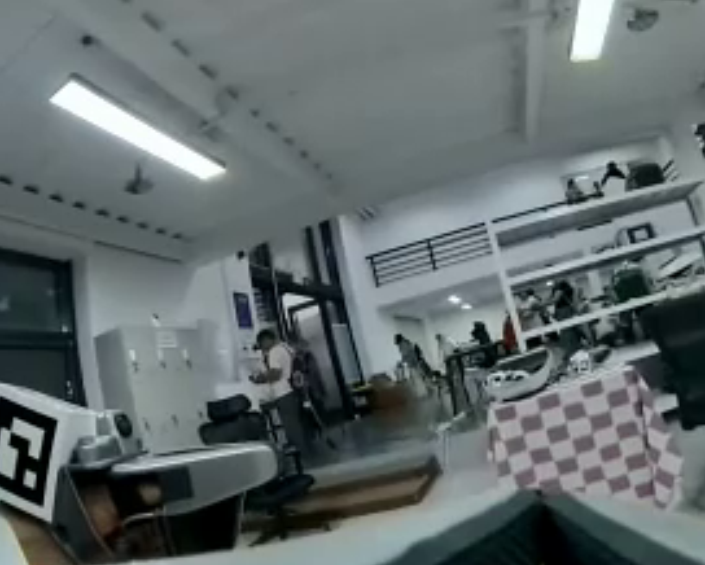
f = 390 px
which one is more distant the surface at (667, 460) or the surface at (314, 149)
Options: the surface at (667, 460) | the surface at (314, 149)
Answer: the surface at (314, 149)
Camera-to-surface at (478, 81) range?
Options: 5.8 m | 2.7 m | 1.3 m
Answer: 2.7 m
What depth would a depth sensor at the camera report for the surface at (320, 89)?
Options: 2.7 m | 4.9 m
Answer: 2.7 m
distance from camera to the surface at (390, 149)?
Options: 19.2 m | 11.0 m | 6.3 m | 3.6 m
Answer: 3.6 m
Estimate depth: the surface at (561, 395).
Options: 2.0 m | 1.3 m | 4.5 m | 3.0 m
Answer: 1.3 m
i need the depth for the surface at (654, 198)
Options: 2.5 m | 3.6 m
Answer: 2.5 m
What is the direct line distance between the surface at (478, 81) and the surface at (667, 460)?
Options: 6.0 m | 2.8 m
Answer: 2.8 m
